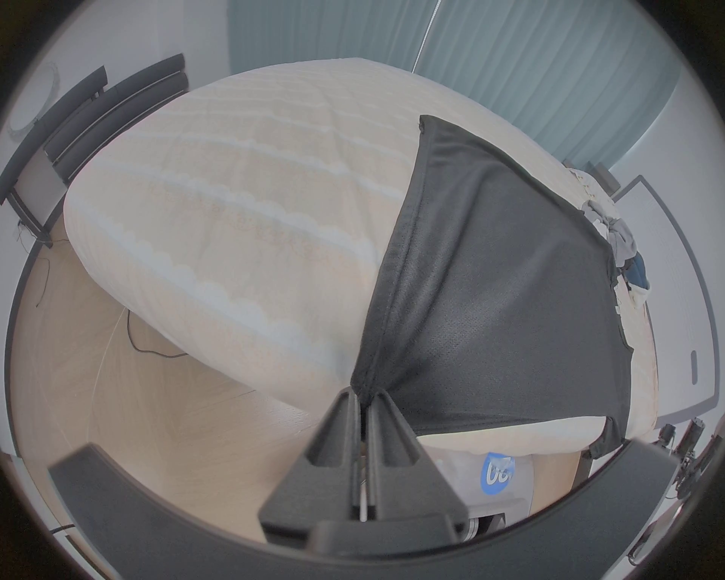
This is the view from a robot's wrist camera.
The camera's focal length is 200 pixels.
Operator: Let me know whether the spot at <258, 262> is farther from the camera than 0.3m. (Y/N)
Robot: N
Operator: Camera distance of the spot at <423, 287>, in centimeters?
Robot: 14cm
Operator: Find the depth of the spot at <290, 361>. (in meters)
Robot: 0.11m
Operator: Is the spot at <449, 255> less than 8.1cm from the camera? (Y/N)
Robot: N
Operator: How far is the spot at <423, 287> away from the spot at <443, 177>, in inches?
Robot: 6in
